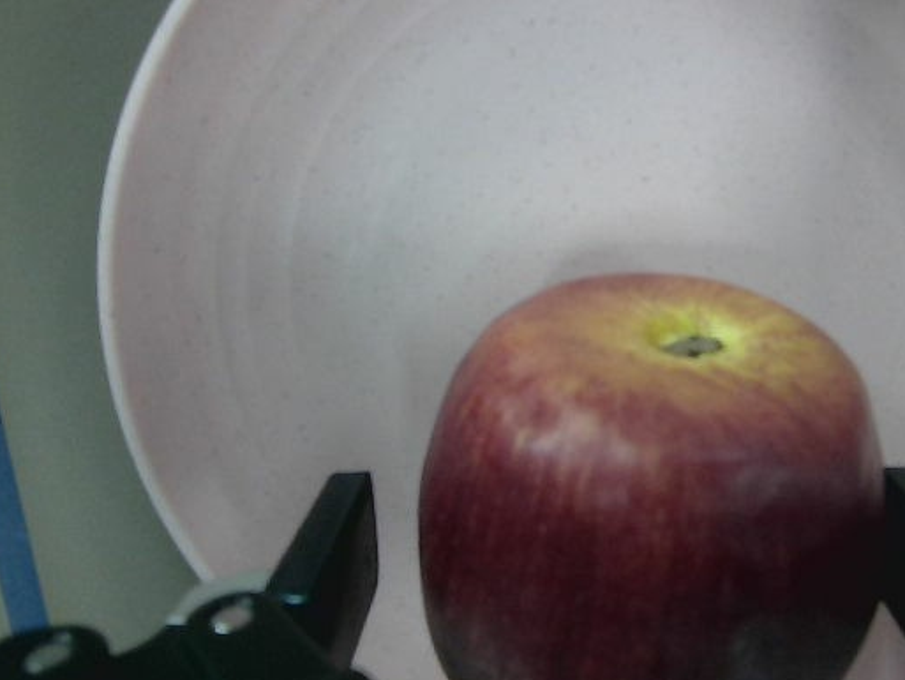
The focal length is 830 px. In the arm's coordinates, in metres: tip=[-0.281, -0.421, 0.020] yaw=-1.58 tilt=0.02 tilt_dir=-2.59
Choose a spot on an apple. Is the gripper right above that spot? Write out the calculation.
Apple: at (650, 509)
Going straight down, the gripper lands at: (620, 494)
Error right in the picture ≈ 0.001 m
Error up in the picture ≈ 0.024 m
Picture right, in the arm's axes = (cos(yaw), sin(yaw)) = (cos(-1.58), sin(-1.58)) = (-0.009, -1.000)
Picture up, in the arm's axes = (-sin(yaw), cos(yaw)) = (1.000, -0.009)
Move = error right * picture right + error up * picture up = 0.001 * (-0.009, -1.000) + 0.024 * (1.000, -0.009) = (0.024, -0.001) m
Goal = tip + move = (-0.281, -0.421) + (0.024, -0.001) = (-0.257, -0.422) m
Length of the move = sqrt(0.024^2 + (-0.001)^2) = 0.024 m
Lined up (within 0.02 m)? 0.024 >= 0.02, so no
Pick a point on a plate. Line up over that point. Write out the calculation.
Plate: at (427, 98)
Going straight down, the gripper lands at: (620, 494)
Error right in the picture ≈ -0.036 m
Error up in the picture ≈ 0.076 m
Picture right, in the arm's axes = (cos(yaw), sin(yaw)) = (cos(-1.58), sin(-1.58)) = (-0.009, -1.000)
Picture up, in the arm's axes = (-sin(yaw), cos(yaw)) = (1.000, -0.009)
Move = error right * picture right + error up * picture up = -0.036 * (-0.009, -1.000) + 0.076 * (1.000, -0.009) = (0.076, 0.035) m
Goal = tip + move = (-0.281, -0.421) + (0.076, 0.035) = (-0.205, -0.386) m
Length of the move = sqrt(0.076^2 + 0.035^2) = 0.084 m
Lined up before the move (within 0.02 m)? 0.084 >= 0.02, so no
